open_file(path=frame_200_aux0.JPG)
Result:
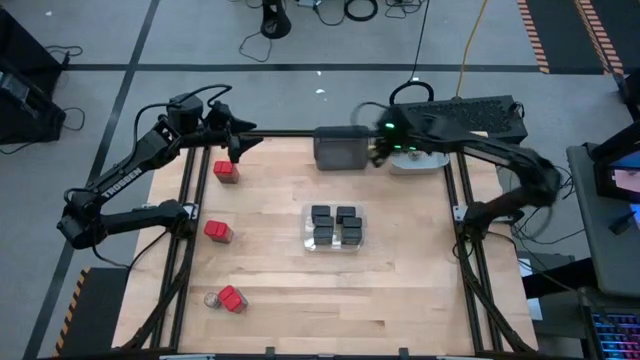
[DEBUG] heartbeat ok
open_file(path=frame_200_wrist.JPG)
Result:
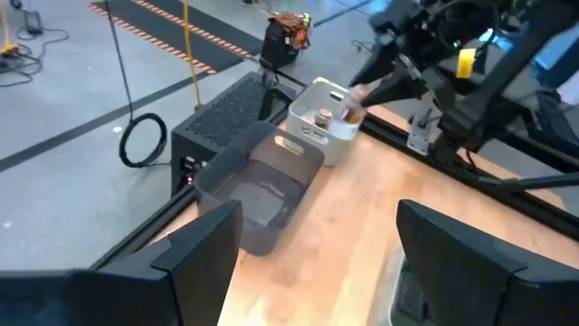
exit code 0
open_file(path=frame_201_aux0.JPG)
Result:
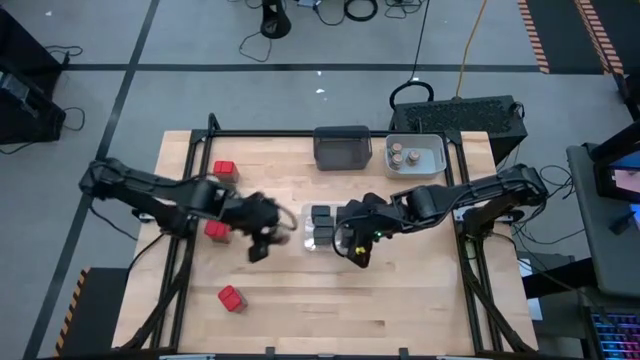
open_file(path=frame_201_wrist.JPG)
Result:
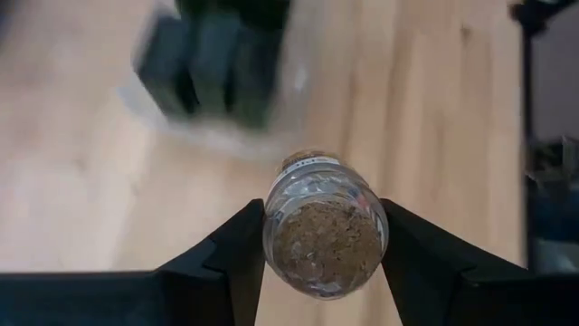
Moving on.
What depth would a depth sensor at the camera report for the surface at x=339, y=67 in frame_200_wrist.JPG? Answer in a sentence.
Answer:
The surface at x=339, y=67 in frame_200_wrist.JPG has a depth from the camera of 3102 mm.
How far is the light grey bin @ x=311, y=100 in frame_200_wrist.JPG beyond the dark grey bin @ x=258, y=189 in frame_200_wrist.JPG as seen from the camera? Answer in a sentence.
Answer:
The camera's distance to the light grey bin @ x=311, y=100 in frame_200_wrist.JPG is greater than its distance to the dark grey bin @ x=258, y=189 in frame_200_wrist.JPG by 153 mm.
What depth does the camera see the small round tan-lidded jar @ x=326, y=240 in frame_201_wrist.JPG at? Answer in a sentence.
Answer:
The small round tan-lidded jar @ x=326, y=240 in frame_201_wrist.JPG lies at roughly 82 mm from the camera.
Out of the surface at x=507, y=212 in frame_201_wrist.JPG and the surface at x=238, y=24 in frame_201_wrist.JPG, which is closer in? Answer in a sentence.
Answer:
Of the surface at x=507, y=212 in frame_201_wrist.JPG and the surface at x=238, y=24 in frame_201_wrist.JPG, the shallower in depth is the surface at x=238, y=24 in frame_201_wrist.JPG.
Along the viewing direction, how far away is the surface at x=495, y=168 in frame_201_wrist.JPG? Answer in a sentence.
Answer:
As far as I can tell, the surface at x=495, y=168 in frame_201_wrist.JPG is 350 mm from the camera.
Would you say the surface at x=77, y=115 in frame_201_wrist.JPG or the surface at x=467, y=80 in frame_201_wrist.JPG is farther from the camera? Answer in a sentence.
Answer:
Looking at the surface at x=77, y=115 in frame_201_wrist.JPG and the surface at x=467, y=80 in frame_201_wrist.JPG, the one further back is the surface at x=467, y=80 in frame_201_wrist.JPG.
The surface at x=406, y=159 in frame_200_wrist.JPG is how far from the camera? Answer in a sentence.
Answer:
From the lens, the surface at x=406, y=159 in frame_200_wrist.JPG is about 707 mm away.
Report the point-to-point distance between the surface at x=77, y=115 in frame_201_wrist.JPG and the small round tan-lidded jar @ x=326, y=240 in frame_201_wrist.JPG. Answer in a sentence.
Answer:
The direct distance between the surface at x=77, y=115 in frame_201_wrist.JPG and the small round tan-lidded jar @ x=326, y=240 in frame_201_wrist.JPG works out to 291 mm.
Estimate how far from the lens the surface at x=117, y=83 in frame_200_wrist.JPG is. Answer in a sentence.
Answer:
The surface at x=117, y=83 in frame_200_wrist.JPG has a depth from the camera of 1980 mm.
